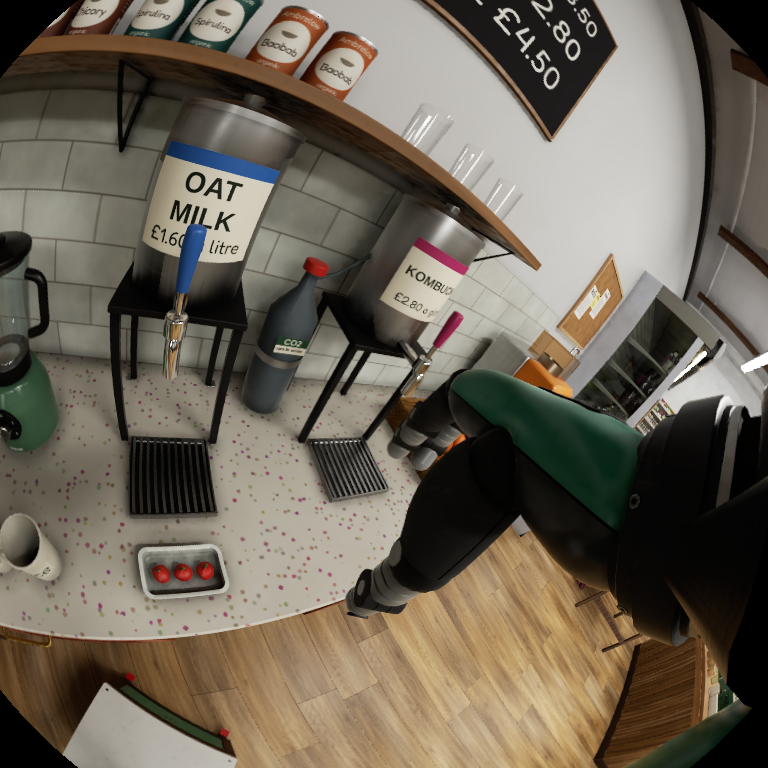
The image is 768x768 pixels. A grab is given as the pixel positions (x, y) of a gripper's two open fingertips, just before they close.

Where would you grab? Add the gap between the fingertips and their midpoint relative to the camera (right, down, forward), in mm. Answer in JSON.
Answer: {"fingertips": [[199, 559], [210, 585]], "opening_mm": 50, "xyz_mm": [-293, 309, 353]}

